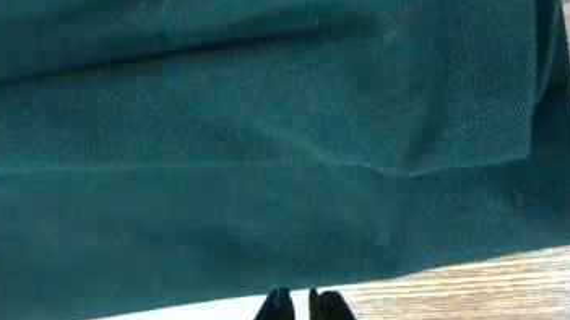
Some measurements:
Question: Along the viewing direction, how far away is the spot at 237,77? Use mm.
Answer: around 143 mm

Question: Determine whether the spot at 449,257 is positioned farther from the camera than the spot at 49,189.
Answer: no

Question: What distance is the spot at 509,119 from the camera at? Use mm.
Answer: around 127 mm

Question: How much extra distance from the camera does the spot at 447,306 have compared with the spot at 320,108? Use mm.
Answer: around 40 mm

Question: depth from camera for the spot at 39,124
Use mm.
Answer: around 160 mm

